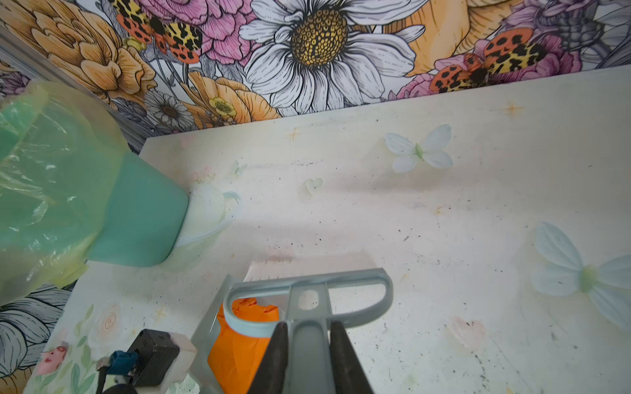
Q: How far is the spot at pixel <493, 132> from where the picture was taken? Use millimetres. Number only.
A: 340
Q: For the spot at pixel <68, 378> and the spot at pixel <462, 110>, which is farther from the camera?
A: spot at pixel <68, 378>
Q: From where the camera stands, is the spot at pixel <394, 71> or the spot at pixel <239, 197> closer?
A: spot at pixel <394, 71>
Q: Guess how far the spot at pixel <222, 52> is from the lens. Use millimetres. Number only.
A: 416
Q: Please determine how far apart the spot at pixel <413, 42> and the spot at pixel <394, 71> are. Use millimetres. Number only.
A: 50
Q: What is the Euclidean distance between the spot at pixel <222, 52> and the spot at pixel <239, 197>? Use millimetres. Number only.
A: 260
Q: From this vantage point, how far off is the spot at pixel <413, 42>? Use millimetres. Number only.
A: 350
Q: The spot at pixel <462, 110> to the spot at pixel <493, 132>, how far? Use millimetres. Number only.
A: 60
